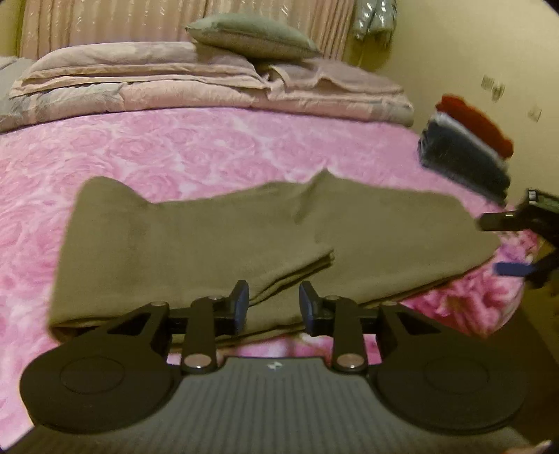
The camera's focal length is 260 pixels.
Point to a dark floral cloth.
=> Not in this picture
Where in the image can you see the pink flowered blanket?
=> (x=210, y=147)
